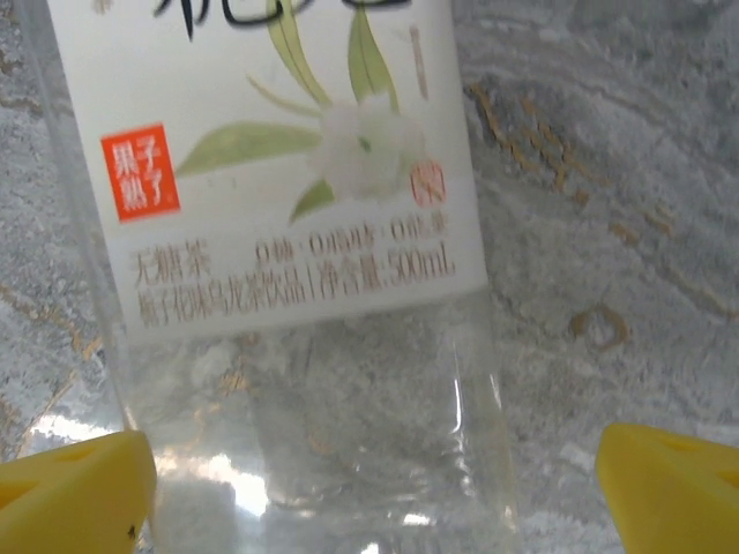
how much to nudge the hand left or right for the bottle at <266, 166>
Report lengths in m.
left: 0.016 metres

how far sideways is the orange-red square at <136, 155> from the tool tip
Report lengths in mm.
left: 36 millimetres

